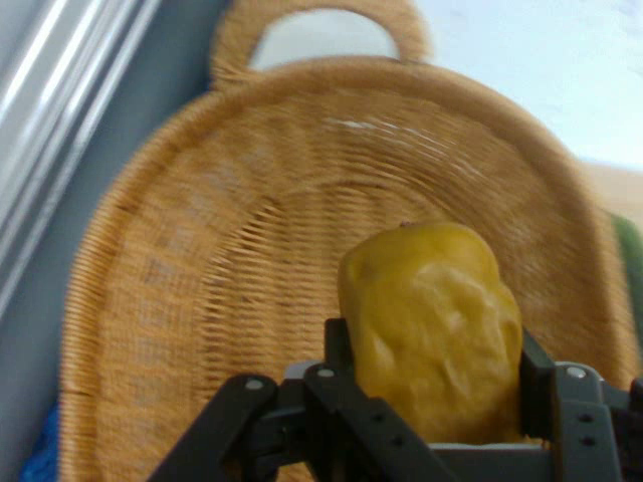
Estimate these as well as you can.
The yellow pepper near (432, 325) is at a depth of 0.150 m.
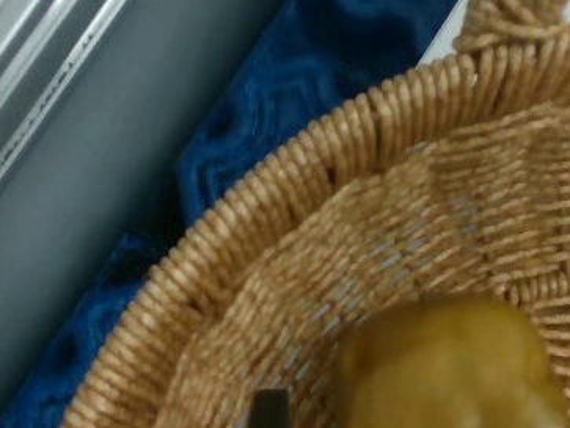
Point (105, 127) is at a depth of 0.500 m.
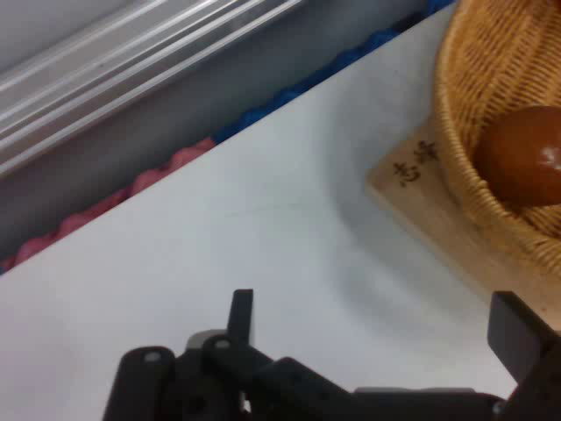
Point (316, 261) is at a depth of 0.375 m.
